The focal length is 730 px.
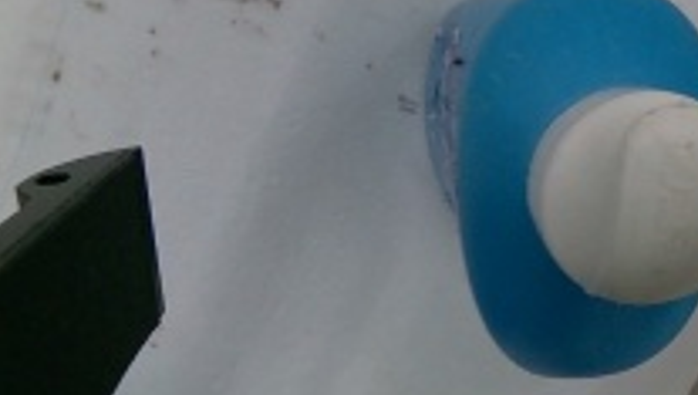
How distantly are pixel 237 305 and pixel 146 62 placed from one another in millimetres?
104

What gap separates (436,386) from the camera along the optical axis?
12.42 inches

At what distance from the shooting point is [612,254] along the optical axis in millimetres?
101

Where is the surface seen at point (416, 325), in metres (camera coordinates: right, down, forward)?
(0.029, 0.054, 0.310)

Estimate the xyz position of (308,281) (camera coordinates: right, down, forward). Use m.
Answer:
(-0.016, 0.034, 0.309)

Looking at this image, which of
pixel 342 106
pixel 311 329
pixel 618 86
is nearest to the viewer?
pixel 618 86

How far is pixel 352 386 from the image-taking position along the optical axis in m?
0.318

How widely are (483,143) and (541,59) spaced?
18mm

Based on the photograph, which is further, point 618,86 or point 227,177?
point 227,177

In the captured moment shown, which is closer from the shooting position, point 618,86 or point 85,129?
point 618,86

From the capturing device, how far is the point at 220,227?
12.07 inches

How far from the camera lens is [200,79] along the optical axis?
294mm

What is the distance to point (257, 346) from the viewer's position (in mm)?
316

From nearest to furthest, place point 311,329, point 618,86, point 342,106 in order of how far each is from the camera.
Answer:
point 618,86 → point 342,106 → point 311,329

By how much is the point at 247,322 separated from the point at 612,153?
237mm

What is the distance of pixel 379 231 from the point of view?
0.993 ft

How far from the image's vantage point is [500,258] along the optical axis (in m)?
0.129

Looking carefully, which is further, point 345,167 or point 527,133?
point 345,167

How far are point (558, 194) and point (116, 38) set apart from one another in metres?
0.232

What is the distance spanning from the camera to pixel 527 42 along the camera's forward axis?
4.91 inches

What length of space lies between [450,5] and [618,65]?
0.561 ft

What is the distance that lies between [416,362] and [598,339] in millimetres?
193

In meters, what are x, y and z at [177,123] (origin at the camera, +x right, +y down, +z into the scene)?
(-0.067, -0.030, 0.299)
